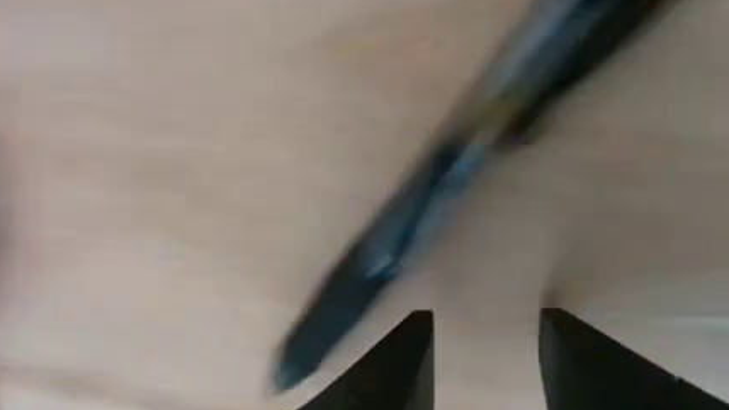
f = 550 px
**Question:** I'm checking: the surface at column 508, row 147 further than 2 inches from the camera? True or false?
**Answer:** True

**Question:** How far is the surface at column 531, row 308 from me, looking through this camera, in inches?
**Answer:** The surface at column 531, row 308 sits 4.2 inches from the camera.

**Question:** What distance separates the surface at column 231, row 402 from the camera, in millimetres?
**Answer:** The surface at column 231, row 402 appears at a camera distance of 159 millimetres.

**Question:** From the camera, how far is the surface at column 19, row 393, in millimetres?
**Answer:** From the viewpoint of this photo, the surface at column 19, row 393 is 199 millimetres away.

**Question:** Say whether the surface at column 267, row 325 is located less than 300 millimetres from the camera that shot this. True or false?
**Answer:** True

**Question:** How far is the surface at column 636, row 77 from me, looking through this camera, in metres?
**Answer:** In this image, the depth of the surface at column 636, row 77 is roughly 0.080 metres.

